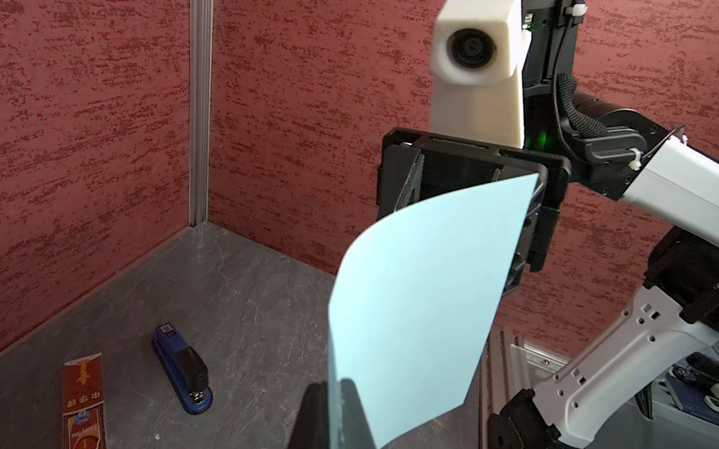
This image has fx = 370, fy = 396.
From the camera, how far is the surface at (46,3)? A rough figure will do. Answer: Roughly 450 mm
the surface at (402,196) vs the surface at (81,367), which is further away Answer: The surface at (81,367)
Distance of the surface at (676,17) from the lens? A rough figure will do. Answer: Roughly 556 mm
